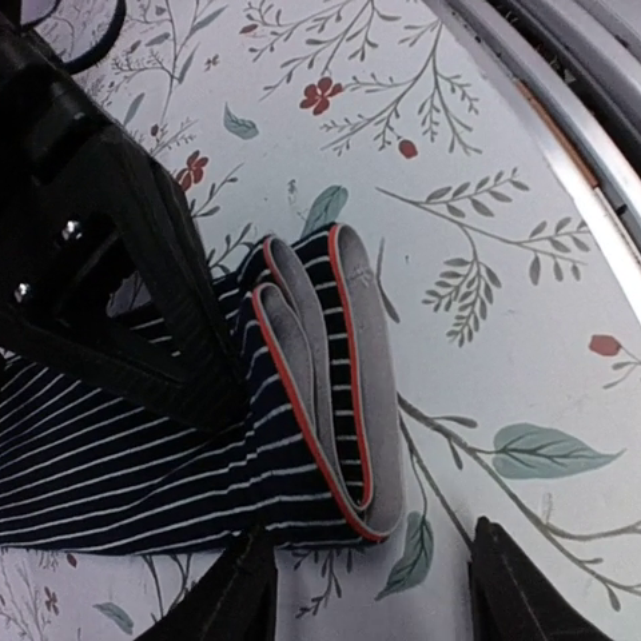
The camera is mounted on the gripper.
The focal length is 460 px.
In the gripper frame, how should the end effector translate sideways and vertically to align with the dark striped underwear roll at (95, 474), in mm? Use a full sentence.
The in-plane displacement from the gripper axis to the dark striped underwear roll at (95, 474) amounts to 110 millimetres left and 35 millimetres down.
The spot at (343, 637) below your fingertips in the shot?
Yes.
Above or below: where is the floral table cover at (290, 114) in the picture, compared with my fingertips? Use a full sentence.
In the picture, the floral table cover at (290, 114) is above the fingertips.
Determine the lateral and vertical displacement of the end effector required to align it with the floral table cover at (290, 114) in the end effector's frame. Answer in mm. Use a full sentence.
The sideways and vertical offset from the gripper's axis to the floral table cover at (290, 114) is 33 millimetres left and 87 millimetres up.
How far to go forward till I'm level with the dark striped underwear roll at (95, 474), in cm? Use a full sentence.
The forward offset of the dark striped underwear roll at (95, 474) from the gripper's fingertips along the approach axis is 4.5 centimetres.
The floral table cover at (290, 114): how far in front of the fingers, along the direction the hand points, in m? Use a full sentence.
The floral table cover at (290, 114) lies ahead of the gripper tips, along the gripper axis, by 0.122 metres.
